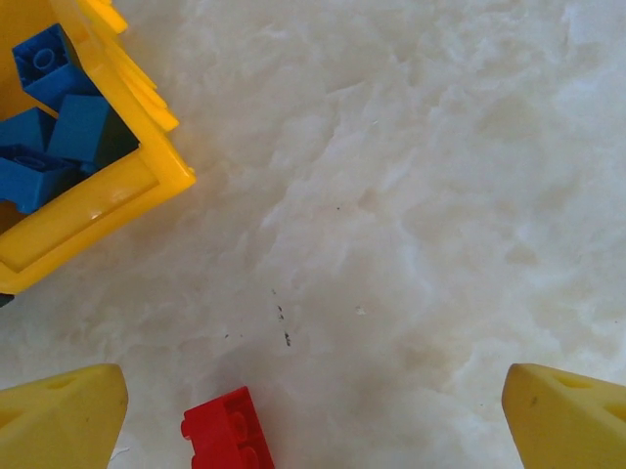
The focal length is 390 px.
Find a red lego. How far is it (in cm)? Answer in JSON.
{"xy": [226, 436], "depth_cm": 16.3}
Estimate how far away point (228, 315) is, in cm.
20.7
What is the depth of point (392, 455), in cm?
17.7
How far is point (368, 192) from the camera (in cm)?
20.5
